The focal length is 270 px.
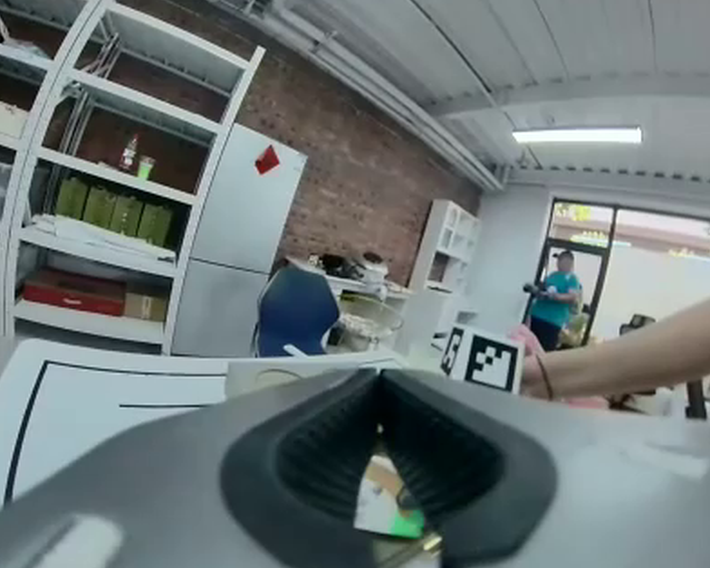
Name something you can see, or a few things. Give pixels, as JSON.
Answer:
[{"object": "bandage box", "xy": [393, 500]}]

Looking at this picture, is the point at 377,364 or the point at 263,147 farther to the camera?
the point at 263,147

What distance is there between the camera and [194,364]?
1.407 ft

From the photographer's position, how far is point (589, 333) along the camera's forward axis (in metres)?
3.071

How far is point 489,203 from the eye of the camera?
13.252ft

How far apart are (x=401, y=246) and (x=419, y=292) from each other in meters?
0.610

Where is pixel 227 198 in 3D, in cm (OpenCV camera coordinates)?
(-78.1, -49.9, 151.7)

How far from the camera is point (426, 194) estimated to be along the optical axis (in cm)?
338.5

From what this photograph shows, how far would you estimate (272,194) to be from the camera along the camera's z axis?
5.475ft

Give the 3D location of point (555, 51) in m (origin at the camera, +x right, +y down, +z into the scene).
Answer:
(1.564, -1.754, 1.317)

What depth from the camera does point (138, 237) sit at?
144.2cm

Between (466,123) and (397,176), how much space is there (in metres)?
1.173

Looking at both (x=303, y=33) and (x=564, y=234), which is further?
(x=564, y=234)

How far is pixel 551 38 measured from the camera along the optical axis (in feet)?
3.988

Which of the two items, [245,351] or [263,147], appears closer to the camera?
[263,147]

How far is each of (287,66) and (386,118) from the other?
4.129 ft

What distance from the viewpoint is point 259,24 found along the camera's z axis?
1.561m

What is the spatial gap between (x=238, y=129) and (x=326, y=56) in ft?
3.880
